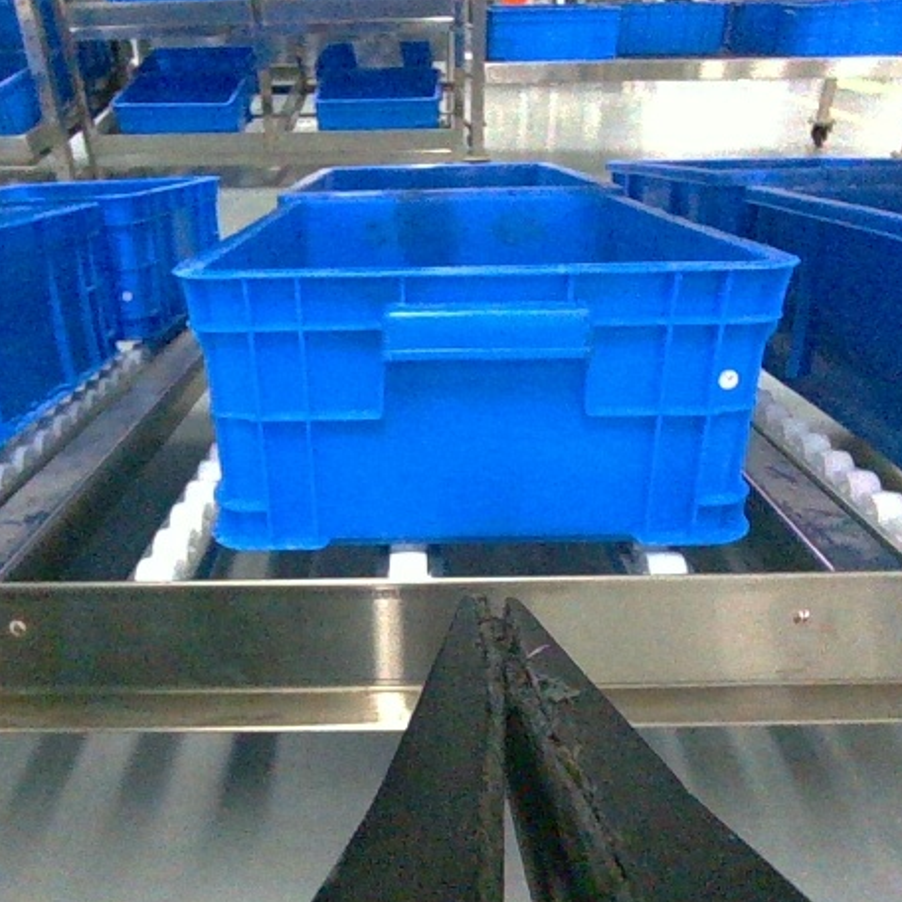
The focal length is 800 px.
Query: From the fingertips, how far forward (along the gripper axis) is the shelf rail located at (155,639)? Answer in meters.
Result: 0.248
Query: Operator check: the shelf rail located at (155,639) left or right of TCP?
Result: left
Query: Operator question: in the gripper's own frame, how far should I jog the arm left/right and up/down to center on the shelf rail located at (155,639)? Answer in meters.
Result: left 0.148, down 0.227
